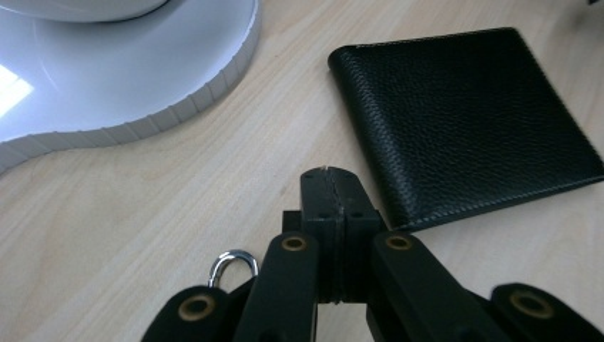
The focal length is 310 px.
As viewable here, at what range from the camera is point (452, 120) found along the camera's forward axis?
15.1cm

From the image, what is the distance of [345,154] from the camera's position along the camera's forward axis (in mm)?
157

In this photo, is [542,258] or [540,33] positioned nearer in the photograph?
[542,258]

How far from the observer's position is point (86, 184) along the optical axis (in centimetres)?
14.5

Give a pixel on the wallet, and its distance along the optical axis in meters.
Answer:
(462, 113), 0.153 meters

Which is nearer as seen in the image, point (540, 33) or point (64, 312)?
point (64, 312)

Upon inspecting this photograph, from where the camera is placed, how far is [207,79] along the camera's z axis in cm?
15.3

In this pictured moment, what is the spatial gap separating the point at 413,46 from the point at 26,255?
211 mm

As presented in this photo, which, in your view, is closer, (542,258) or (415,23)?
(542,258)

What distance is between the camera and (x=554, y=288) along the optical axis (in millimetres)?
138

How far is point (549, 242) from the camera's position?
0.478 feet

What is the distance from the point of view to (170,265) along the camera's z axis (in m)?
0.134

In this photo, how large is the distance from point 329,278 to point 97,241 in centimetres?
11.5

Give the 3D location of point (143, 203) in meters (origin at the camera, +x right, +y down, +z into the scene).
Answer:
(-0.073, 0.015, 0.143)

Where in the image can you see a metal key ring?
(230,258)

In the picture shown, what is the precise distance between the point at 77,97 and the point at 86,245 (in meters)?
0.070

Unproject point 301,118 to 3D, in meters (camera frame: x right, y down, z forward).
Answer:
(0.000, -0.027, 0.164)

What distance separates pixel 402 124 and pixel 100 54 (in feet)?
0.507

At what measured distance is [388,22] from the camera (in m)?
0.192
